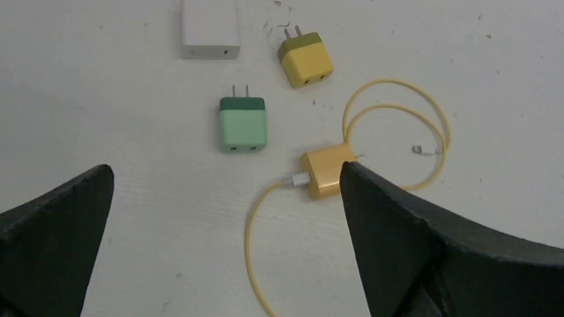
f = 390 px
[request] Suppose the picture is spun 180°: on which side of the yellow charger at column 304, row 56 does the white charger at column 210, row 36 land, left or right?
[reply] right
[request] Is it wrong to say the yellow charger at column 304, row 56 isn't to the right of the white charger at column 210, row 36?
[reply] yes
